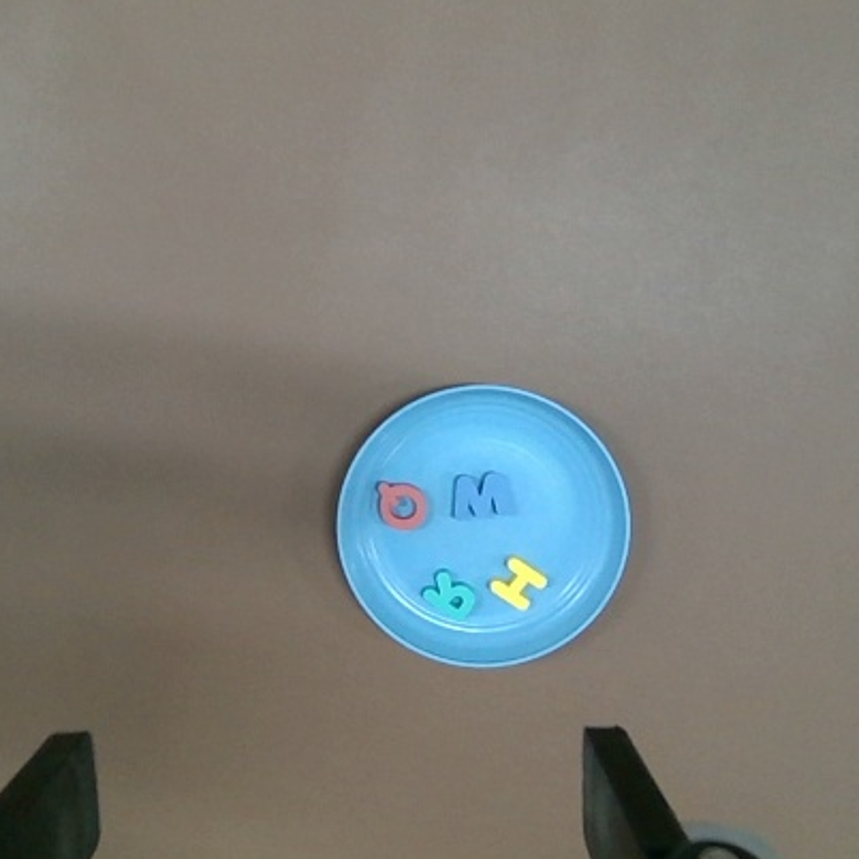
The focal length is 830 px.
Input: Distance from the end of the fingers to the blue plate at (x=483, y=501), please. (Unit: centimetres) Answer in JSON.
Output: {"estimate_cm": 41.5}
